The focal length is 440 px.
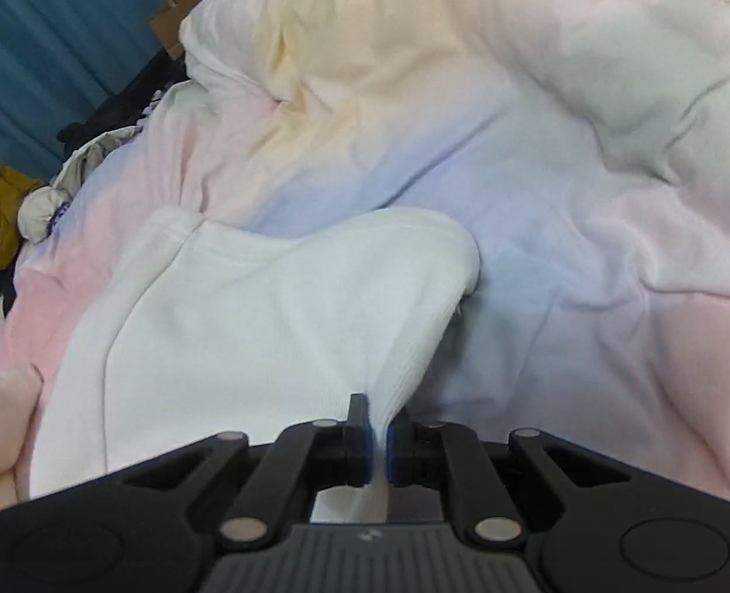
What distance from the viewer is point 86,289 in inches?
14.10

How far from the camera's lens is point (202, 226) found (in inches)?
9.73

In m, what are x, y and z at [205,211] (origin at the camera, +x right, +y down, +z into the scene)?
(-0.126, -0.067, 0.321)

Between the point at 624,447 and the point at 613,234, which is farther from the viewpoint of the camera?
the point at 613,234

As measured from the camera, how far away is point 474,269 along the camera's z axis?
0.15 m

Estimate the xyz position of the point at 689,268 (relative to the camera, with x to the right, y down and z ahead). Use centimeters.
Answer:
(11.6, -1.0, 12.3)

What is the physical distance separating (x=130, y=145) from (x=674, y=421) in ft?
1.83

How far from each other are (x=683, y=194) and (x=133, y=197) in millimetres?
429

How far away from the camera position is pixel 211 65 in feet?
1.50

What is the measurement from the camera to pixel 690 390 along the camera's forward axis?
4.39 inches

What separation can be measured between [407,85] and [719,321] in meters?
0.22

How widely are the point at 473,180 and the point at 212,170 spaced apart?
22.8 cm

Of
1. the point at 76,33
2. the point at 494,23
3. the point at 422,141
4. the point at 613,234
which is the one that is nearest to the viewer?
the point at 613,234

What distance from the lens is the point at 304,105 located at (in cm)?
32.1

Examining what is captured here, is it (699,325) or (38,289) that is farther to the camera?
(38,289)

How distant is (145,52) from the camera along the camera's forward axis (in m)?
1.34

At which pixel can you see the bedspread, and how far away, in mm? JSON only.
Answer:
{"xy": [627, 202], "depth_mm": 151}

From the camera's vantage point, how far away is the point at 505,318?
0.17m
